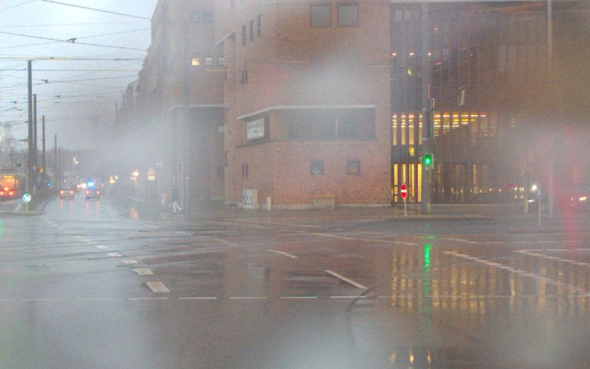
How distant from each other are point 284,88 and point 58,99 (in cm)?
1608

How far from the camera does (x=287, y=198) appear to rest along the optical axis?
2631 inches

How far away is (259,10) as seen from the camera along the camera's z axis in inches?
2787

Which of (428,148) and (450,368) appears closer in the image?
(450,368)

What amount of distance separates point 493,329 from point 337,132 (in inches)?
1259

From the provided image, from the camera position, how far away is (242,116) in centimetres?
7668

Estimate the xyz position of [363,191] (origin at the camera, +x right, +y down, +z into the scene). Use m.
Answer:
(4.53, 0.46, 66.62)

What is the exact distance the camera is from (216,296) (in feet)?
45.7

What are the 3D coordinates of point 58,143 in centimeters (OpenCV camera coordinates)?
(-1343, -223, 5715)

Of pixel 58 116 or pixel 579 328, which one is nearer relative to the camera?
pixel 579 328

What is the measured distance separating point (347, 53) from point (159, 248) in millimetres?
22728

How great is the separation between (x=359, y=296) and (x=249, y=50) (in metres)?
61.4

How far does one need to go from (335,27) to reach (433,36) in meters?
6.47

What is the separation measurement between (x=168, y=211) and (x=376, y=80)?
17.2 meters

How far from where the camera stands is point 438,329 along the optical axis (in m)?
10.8

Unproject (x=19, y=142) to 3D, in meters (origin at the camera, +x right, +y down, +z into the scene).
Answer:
(-15.56, -2.27, 56.57)

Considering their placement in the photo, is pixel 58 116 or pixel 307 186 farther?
pixel 307 186

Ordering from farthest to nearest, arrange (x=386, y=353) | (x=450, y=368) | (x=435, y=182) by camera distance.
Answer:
(x=435, y=182), (x=386, y=353), (x=450, y=368)

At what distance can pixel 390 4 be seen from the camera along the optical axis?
66577mm

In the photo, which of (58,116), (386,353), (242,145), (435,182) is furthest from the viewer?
(242,145)

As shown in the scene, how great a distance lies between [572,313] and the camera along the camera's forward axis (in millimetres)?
41838

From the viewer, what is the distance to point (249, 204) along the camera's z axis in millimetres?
72939

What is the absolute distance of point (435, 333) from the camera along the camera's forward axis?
10238 mm
